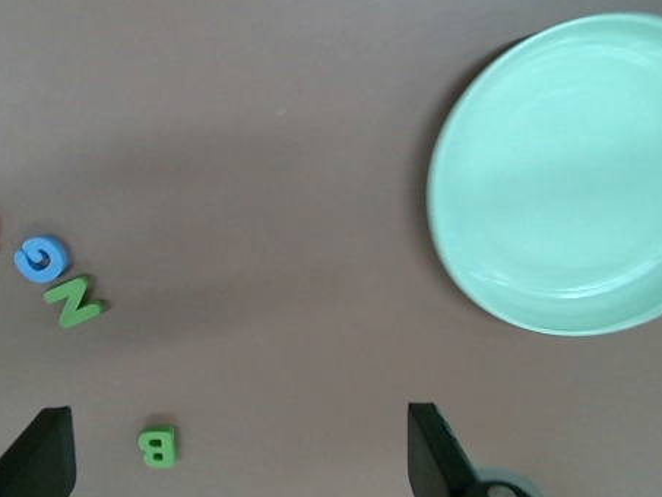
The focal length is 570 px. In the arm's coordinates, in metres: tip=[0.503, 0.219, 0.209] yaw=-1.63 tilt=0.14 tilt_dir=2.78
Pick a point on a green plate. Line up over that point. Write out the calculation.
Green plate: at (585, 184)
Going straight down, the gripper lands at: (271, 220)
Offset right in the image ≈ 0.200 m
Offset up in the image ≈ 0.023 m
Image right, in the arm's axes = (cos(yaw), sin(yaw)) = (cos(-1.63), sin(-1.63)) = (-0.059, -0.998)
Image up, in the arm's axes = (-sin(yaw), cos(yaw)) = (0.998, -0.059)
Move = offset right * image right + offset up * image up = 0.200 * (-0.059, -0.998) + 0.023 * (0.998, -0.059) = (0.011, -0.201) m
Goal = tip + move = (0.503, 0.219) + (0.011, -0.201) = (0.514, 0.018) m
Distance to move = sqrt(0.011^2 + (-0.201)^2) = 0.201 m
Lined up already (within 0.02 m)? 0.201 >= 0.02, so no
